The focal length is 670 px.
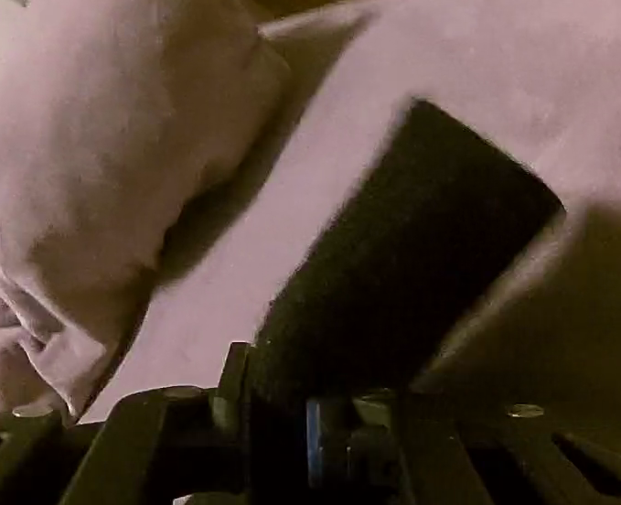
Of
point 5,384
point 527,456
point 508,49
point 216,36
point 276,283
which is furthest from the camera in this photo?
point 5,384

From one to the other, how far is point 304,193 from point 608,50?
197 millimetres

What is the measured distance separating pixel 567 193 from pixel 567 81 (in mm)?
52

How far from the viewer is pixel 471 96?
0.286 meters

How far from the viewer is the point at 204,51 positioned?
0.413 metres

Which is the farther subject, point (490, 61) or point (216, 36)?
point (216, 36)

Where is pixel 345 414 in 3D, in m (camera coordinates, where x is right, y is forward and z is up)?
(0.005, 0.099, -0.023)

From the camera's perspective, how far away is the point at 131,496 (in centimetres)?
7.0

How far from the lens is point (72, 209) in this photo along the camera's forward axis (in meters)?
0.423

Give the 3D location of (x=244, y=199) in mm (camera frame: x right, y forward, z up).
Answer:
(-42, 444, 34)

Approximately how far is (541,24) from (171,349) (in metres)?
0.280

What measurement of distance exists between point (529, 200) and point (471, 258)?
0.015 meters

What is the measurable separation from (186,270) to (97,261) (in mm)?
61

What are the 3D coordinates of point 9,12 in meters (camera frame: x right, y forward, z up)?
(-0.853, 1.760, 0.676)

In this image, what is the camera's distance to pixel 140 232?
17.77 inches

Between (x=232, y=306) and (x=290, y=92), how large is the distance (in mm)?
165

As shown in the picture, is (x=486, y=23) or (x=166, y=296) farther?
(x=166, y=296)

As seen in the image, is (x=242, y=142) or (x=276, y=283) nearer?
(x=276, y=283)

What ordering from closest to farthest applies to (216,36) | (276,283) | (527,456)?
(527,456) < (276,283) < (216,36)

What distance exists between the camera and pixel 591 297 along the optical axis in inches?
7.27

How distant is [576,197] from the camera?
8.15 inches

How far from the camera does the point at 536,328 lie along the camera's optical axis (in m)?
0.196

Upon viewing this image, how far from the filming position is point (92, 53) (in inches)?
16.00
